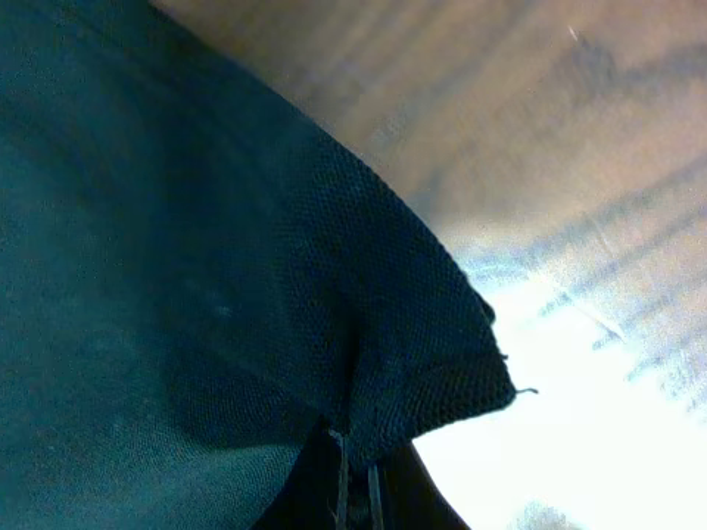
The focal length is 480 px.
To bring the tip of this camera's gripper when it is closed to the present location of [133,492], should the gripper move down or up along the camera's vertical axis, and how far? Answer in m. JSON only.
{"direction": "down", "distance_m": 0.044}

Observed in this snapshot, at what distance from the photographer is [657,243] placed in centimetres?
14.3

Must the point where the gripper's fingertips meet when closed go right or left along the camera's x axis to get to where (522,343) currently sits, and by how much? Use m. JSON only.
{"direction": "right", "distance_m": 0.053}

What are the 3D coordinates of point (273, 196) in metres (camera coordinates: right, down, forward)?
(-0.023, -0.020, 0.138)

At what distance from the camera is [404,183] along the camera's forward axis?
142 millimetres

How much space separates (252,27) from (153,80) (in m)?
0.03

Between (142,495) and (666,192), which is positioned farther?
(142,495)

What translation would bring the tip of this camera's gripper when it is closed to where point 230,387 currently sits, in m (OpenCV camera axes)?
(-0.040, 0.006, 0.061)

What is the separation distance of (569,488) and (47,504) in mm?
181

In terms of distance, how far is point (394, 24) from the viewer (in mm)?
133

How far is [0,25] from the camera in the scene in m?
0.13

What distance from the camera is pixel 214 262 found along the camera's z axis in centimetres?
14.7

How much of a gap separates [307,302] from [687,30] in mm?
129

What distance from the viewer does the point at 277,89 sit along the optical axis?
0.454ft

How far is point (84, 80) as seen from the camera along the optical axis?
13.5cm

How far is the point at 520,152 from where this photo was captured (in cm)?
13.9

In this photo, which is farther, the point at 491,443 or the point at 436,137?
the point at 491,443

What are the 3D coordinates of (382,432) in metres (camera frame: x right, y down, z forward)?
(0.005, 0.027, 0.077)

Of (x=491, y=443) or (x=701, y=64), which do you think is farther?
(x=491, y=443)

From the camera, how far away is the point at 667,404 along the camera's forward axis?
15.5cm

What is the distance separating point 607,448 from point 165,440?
148 mm

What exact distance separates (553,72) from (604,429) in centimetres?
11.4

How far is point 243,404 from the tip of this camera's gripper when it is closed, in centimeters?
7.2

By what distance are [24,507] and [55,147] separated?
0.12 metres

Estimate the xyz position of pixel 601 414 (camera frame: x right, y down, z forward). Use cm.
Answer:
(8.2, 4.9, 15.6)
